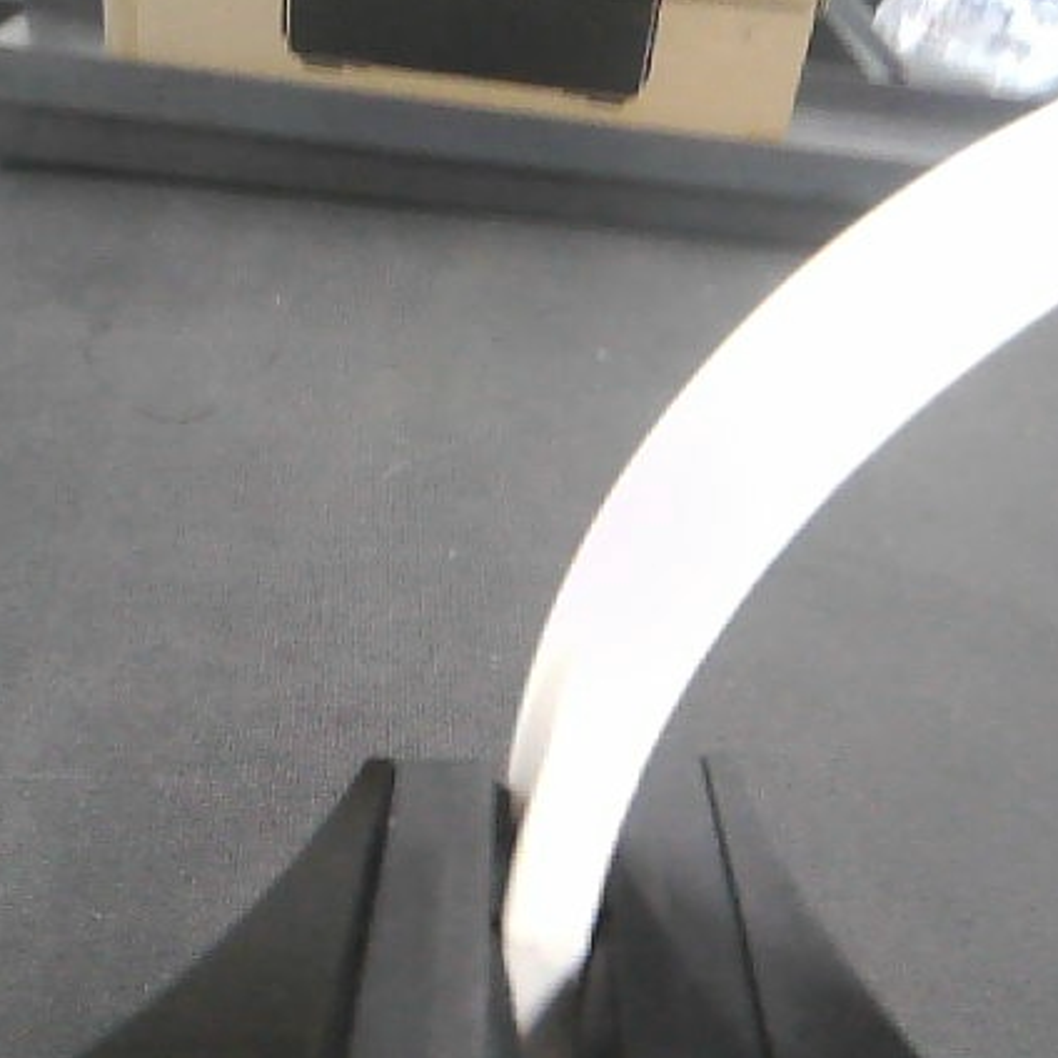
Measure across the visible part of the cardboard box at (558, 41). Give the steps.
True span ≈ 45.5 cm
Edges: (108, 41), (807, 41)
Span in pixels = 807 - 108 = 699 px
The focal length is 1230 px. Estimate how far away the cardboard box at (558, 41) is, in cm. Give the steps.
Distance = focal length · true span / span in pixels = 1230 · 45.5 / 699 = 80.1 cm
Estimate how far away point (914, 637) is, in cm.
58.9
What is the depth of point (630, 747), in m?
0.091
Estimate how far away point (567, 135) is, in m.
0.827
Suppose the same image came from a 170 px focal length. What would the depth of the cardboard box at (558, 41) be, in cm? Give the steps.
Distance = focal length · true span / span in pixels = 170 · 45.5 / 699 = 11.1 cm
